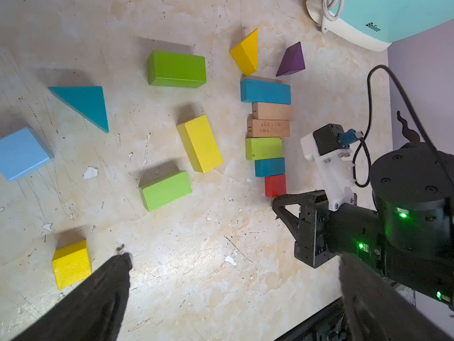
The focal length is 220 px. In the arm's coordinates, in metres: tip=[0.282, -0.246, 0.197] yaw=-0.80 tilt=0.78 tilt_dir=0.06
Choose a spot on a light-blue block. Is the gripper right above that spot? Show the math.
Light-blue block: pixel (17, 153)
Where the gripper would land: (144, 206)
Offset right in the image ≈ -0.099 m
Offset up in the image ≈ 0.049 m
Image right, in the arm's axes = (cos(yaw), sin(yaw)) = (cos(-0.80), sin(-0.80)) = (0.697, -0.717)
Image up, in the arm's axes = (-sin(yaw), cos(yaw)) = (0.717, 0.697)
Move = offset right * image right + offset up * image up = -0.099 * (0.697, -0.717) + 0.049 * (0.717, 0.697) = (-0.034, 0.105) m
New position = tip + move = (0.282, -0.246) + (-0.034, 0.105) = (0.248, -0.141) m
Length of the move = sqrt((-0.034)^2 + 0.105^2) = 0.110 m
Lined up (within 0.02 m)? 0.110 >= 0.02, so no
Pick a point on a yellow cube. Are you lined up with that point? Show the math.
Yellow cube: pixel (70, 260)
Where the gripper would land: (144, 206)
Offset right in the image ≈ -0.061 m
Offset up in the image ≈ -0.037 m
Image right, in the arm's axes = (cos(yaw), sin(yaw)) = (cos(-0.80), sin(-0.80)) = (0.697, -0.717)
Image up, in the arm's axes = (-sin(yaw), cos(yaw)) = (0.717, 0.697)
Move = offset right * image right + offset up * image up = -0.061 * (0.697, -0.717) + (-0.037) * (0.717, 0.697) = (-0.069, 0.018) m
New position = tip + move = (0.282, -0.246) + (-0.069, 0.018) = (0.213, -0.228) m
Length of the move = sqrt((-0.069)^2 + 0.018^2) = 0.071 m
Lined up (within 0.02 m)? 0.071 >= 0.02, so no
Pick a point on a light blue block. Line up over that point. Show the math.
Light blue block: pixel (269, 167)
Where the gripper would land: (144, 206)
Offset right in the image ≈ 0.176 m
Offset up in the image ≈ 0.037 m
Image right, in the arm's axes = (cos(yaw), sin(yaw)) = (cos(-0.80), sin(-0.80)) = (0.697, -0.717)
Image up, in the arm's axes = (-sin(yaw), cos(yaw)) = (0.717, 0.697)
Move = offset right * image right + offset up * image up = 0.176 * (0.697, -0.717) + 0.037 * (0.717, 0.697) = (0.149, -0.100) m
New position = tip + move = (0.282, -0.246) + (0.149, -0.100) = (0.431, -0.346) m
Length of the move = sqrt(0.149^2 + (-0.100)^2) = 0.179 m
Lined up already (within 0.02 m)? 0.179 >= 0.02, so no
